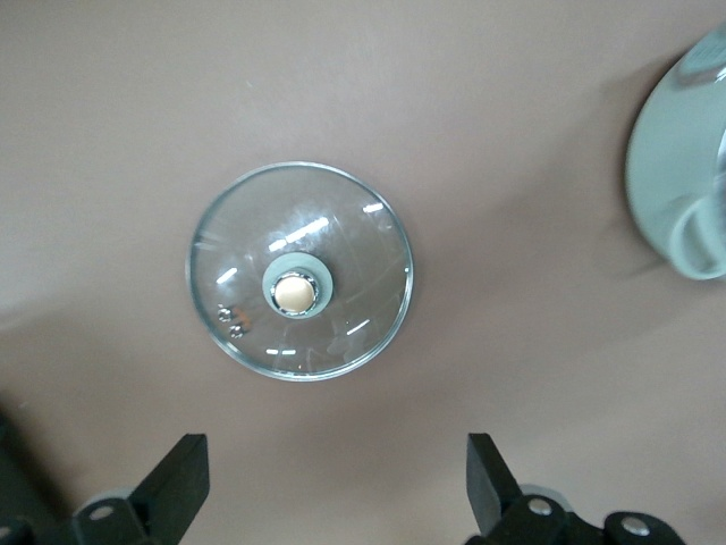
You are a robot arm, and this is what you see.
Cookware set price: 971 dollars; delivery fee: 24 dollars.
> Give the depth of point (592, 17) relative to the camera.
Along the camera's viewing axis, point (592, 17) is 422 millimetres out.
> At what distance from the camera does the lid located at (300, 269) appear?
The lid located at (300, 269) sits 439 millimetres from the camera.
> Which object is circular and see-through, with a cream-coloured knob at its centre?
a glass lid
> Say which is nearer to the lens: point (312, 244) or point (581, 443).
Looking at point (312, 244) and point (581, 443), the camera sits closer to point (312, 244).
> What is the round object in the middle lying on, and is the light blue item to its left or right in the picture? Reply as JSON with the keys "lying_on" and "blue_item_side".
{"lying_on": "beige surface", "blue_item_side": "right"}
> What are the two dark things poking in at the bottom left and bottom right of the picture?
gripper fingers
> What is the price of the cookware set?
971 dollars
